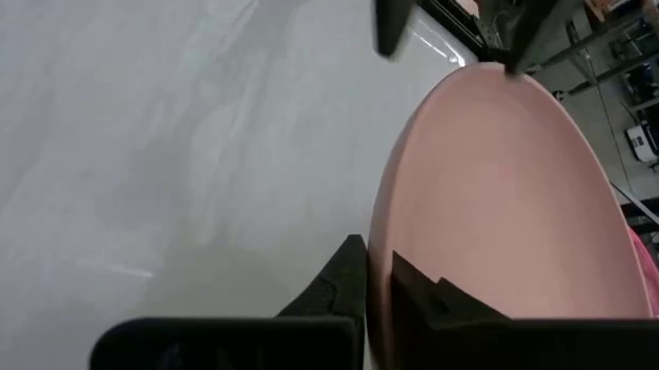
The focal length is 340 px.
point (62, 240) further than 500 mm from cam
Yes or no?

No.

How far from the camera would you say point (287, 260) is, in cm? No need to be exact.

29

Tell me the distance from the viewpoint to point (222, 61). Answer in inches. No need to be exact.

12

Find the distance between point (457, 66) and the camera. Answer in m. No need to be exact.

0.60

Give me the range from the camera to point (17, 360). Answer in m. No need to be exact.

0.18

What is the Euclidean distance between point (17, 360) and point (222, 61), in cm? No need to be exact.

25

